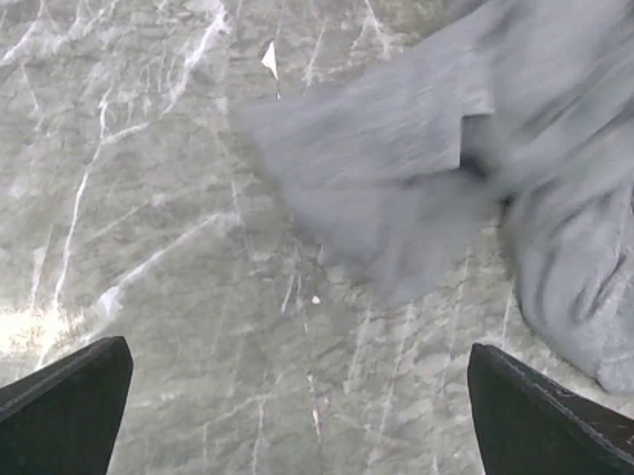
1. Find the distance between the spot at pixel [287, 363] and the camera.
roughly 36 centimeters
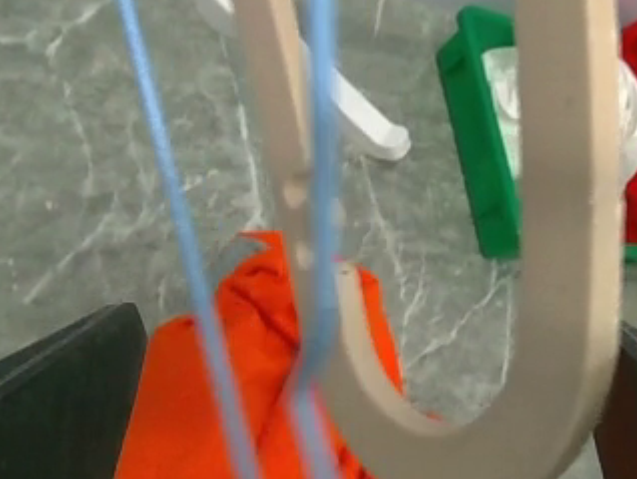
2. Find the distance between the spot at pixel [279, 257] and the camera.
roughly 50 centimeters
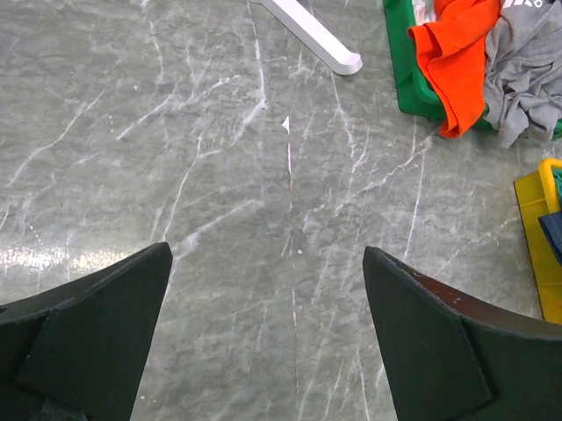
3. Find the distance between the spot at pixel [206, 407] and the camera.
roughly 32 centimeters
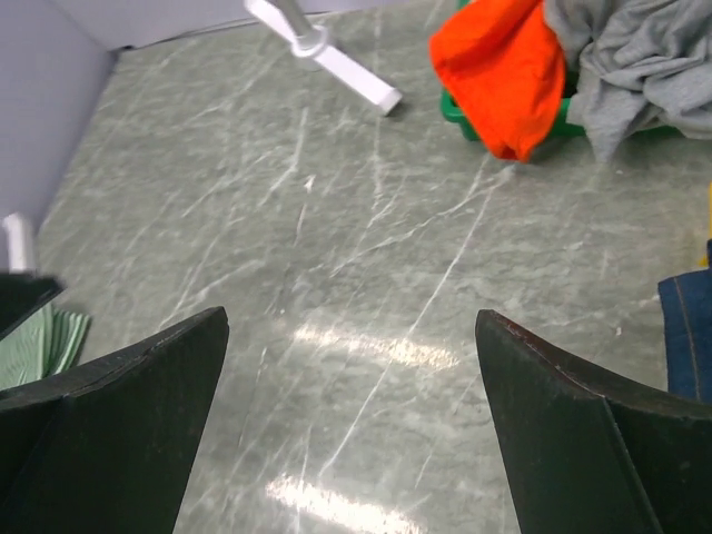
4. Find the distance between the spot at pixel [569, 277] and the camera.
roughly 39 centimeters
